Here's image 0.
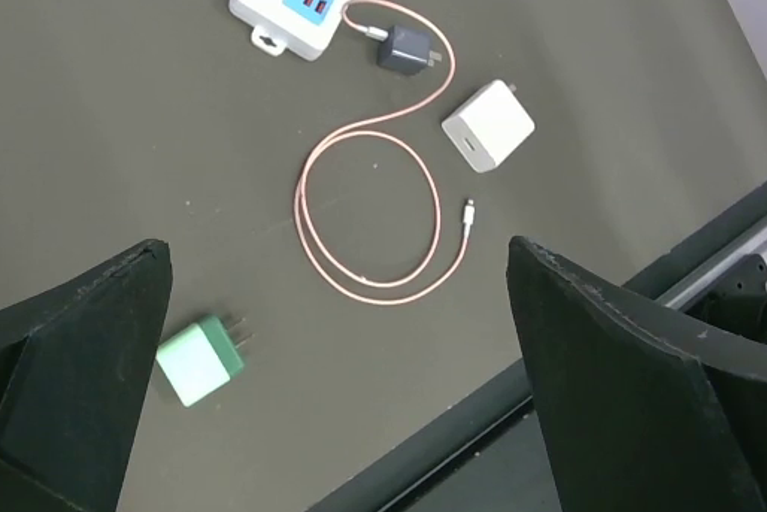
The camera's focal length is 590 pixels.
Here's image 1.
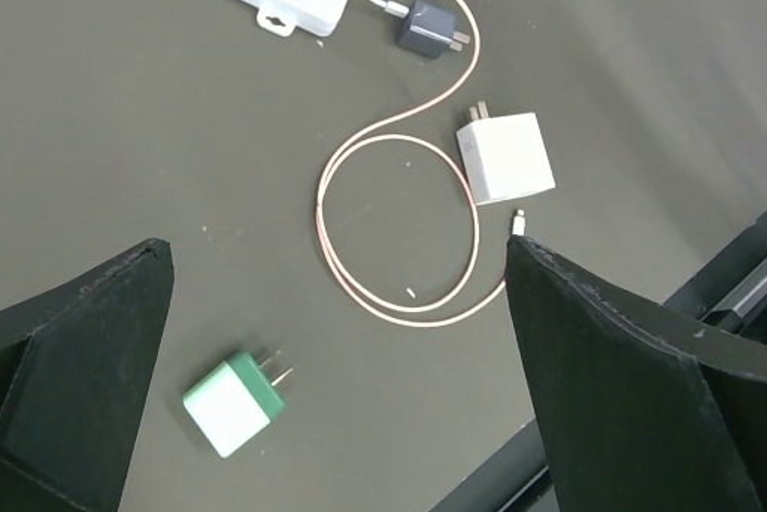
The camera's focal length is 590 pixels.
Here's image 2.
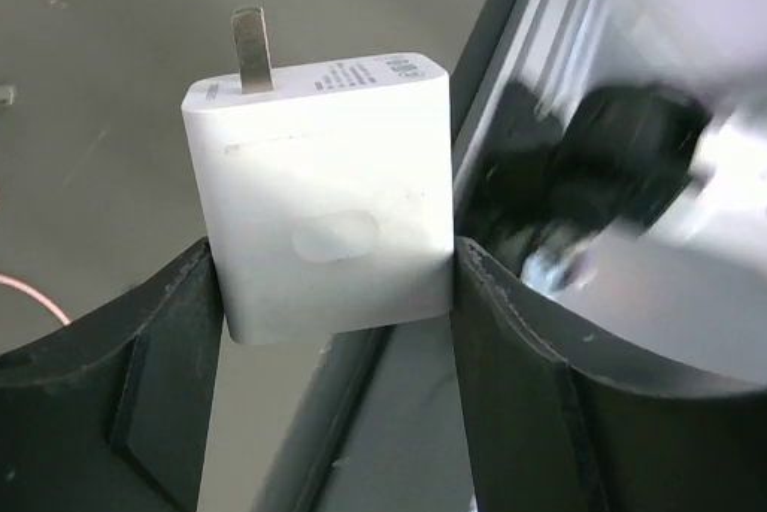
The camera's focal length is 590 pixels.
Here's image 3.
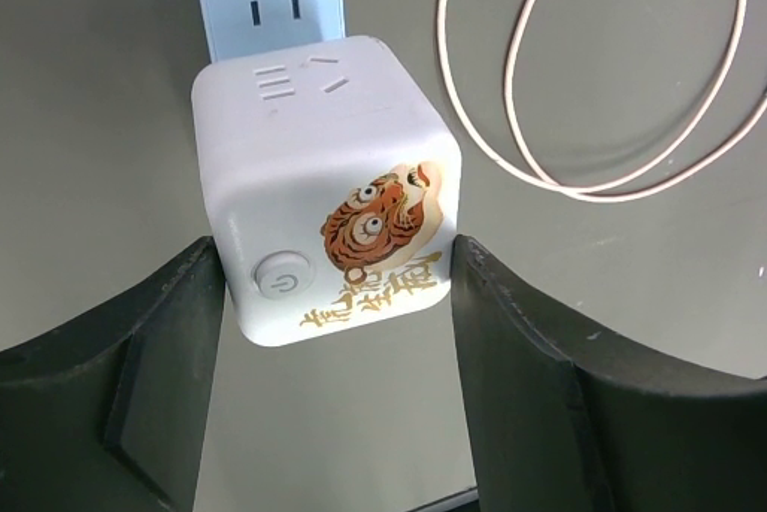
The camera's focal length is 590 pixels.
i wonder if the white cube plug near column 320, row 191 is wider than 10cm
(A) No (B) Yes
A
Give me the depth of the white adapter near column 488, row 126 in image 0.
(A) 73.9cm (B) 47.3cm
B
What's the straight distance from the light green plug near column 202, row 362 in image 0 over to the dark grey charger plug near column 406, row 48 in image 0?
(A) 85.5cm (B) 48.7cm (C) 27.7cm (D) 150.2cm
C
